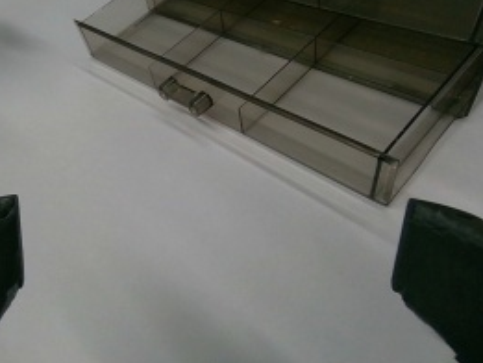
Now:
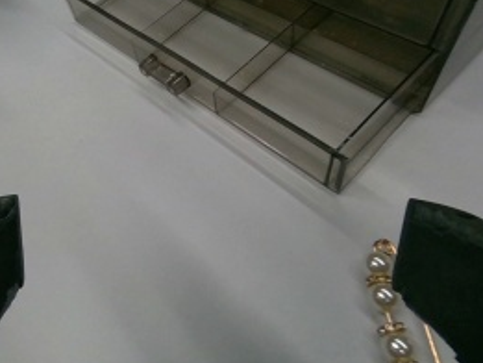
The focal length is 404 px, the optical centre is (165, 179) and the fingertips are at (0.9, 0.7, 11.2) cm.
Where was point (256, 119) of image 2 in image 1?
[286, 135]
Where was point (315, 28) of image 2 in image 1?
[341, 41]
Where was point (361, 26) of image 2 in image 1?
[392, 32]
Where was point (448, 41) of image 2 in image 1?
out of view
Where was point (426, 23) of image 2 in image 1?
[466, 17]
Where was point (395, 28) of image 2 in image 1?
[430, 28]
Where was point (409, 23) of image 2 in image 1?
[447, 20]
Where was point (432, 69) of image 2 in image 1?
[475, 69]
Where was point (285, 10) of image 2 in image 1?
[306, 27]
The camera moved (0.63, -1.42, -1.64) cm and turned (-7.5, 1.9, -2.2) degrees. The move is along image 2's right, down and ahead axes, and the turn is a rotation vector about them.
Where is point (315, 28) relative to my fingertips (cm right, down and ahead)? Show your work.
In image 1: (341, 41)
Lens distortion: small
Corrected for the turn = (341, 41) rotated by (7.5, -1.9, 2.2) degrees = (341, -12)
Parallax in y = -12 − 28 = -40 px
Pixels from centre = -12 − 179 = -191 px
Depth = (focal length × move down − pixels from centre × move ahead) ÷ parallax = (404 × (-1.42) − (-191) × (-1.64)) ÷ (-40) = (-573.68 − 313.24) ÷ (-40) = -886.92 ÷ (-40) = 22.2 cm
Right of the camera = (x − centre x) × depth ÷ focal length = (315 − 165) × 22.2 ÷ 404 = 8.2 cm
Down from the camera = (y − centre y) × depth ÷ focal length = (28 − 179) × 22.2 ÷ 404 = -8.3 cm
Offset = (right, down, depth) − fingertips = (8.2, -8.3, 22.2) − (0.9, 0.7, 11.2) = (7.3, -9.0, 11.0) cm
Between the fingers? no
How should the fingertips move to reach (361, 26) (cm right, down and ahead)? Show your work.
In image 1: (392, 32)
Lens distortion: small
Corrected for the turn = (392, 32) rotated by (7.5, -1.9, 2.2) degrees = (394, -19)
Parallax in y = -19 − 26 = -45 px
Pixels from centre = -19 − 179 = -198 px
Depth = (focal length × move down − pixels from centre × move ahead) ÷ parallax = (404 × (-1.42) − (-198) × (-1.64)) ÷ (-45) = (-573.68 − 324.72) ÷ (-45) = -898.4 ÷ (-45) = 20.0 cm
Right of the camera = (x − centre x) × depth ÷ focal length = (361 − 165) × 20.0 ÷ 404 = 9.7 cm
Down from the camera = (y − centre y) × depth ÷ focal length = (26 − 179) × 20.0 ÷ 404 = -7.6 cm
Offset = (right, down, depth) − fingertips = (9.7, -7.6, 20.0) − (0.9, 0.7, 11.2) = (8.8, -8.3, 8.8) cm
Between the fingers? no
